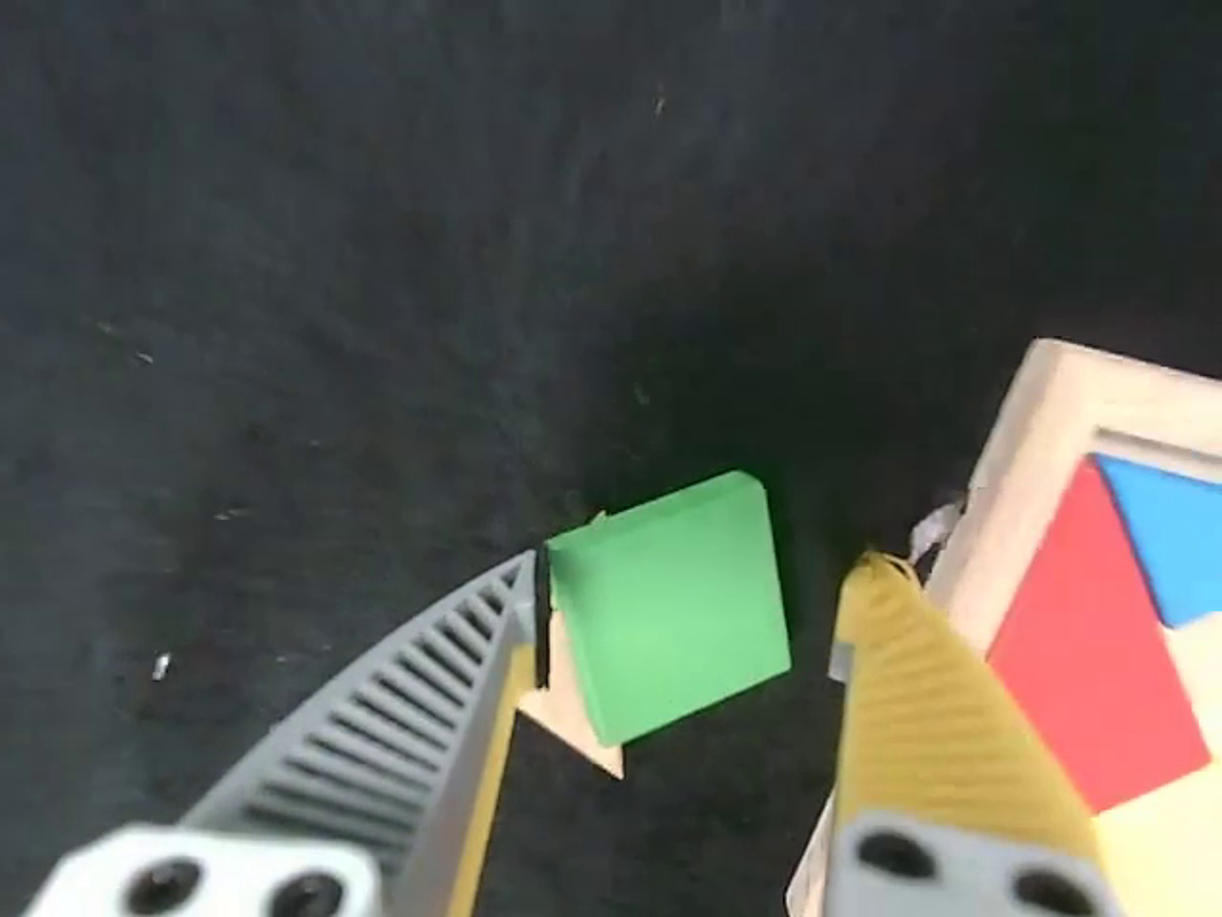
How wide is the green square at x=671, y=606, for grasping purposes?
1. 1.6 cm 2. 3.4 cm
2. 3.4 cm
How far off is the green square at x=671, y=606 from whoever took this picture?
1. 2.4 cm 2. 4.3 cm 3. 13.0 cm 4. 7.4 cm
3. 13.0 cm
